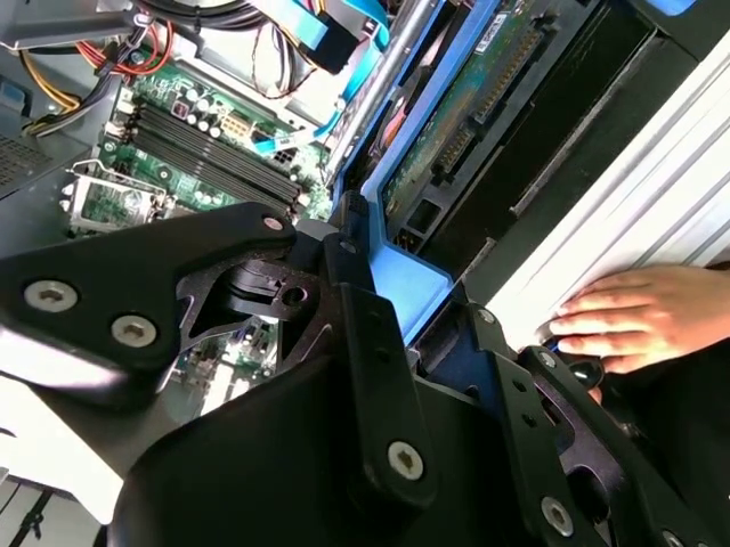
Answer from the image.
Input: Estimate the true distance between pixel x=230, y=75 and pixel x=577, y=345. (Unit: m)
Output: 0.38 m
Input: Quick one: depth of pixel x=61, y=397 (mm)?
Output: 63 mm
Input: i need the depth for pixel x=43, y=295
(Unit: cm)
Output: 7 cm
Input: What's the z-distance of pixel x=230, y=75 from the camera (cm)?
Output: 33 cm
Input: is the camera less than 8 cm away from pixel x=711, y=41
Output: No
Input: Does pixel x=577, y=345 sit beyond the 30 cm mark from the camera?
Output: Yes
